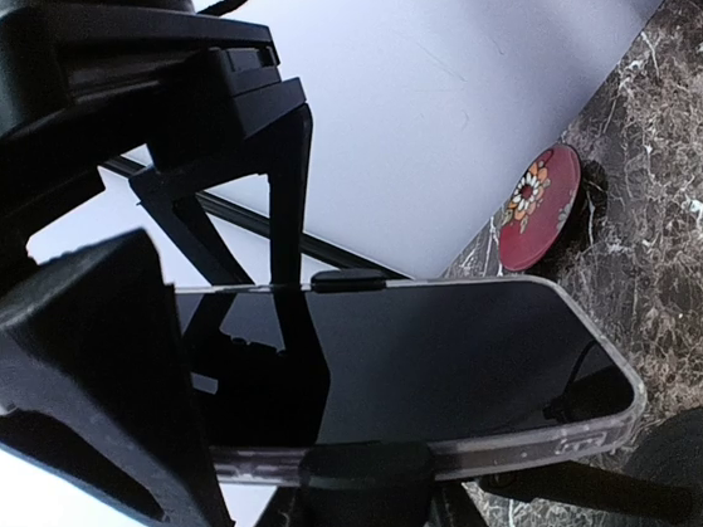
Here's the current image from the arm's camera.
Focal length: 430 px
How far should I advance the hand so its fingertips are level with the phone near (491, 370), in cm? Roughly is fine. 2 centimeters.
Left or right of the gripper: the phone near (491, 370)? Right.
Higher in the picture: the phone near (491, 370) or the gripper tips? The phone near (491, 370).
